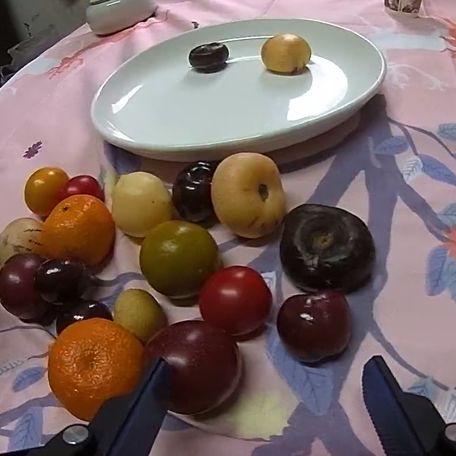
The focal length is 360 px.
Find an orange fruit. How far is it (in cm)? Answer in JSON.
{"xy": [96, 360], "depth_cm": 12.7}
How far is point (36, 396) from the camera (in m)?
0.145
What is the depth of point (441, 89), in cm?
26.6
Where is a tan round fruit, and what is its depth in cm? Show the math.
Pixel: (248, 197)
Edge pixels: (237, 153), (258, 237)
Span in pixels = √((258 − 237)² + (237 − 153)²) = 87 px
Real span ≈ 4.6 cm
Depth = focal length × real span ÷ span in pixels = 360 × 4.6 ÷ 87 = 19.0 cm
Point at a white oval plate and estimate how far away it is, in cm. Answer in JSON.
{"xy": [157, 108], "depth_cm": 28.8}
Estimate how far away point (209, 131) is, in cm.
25.5
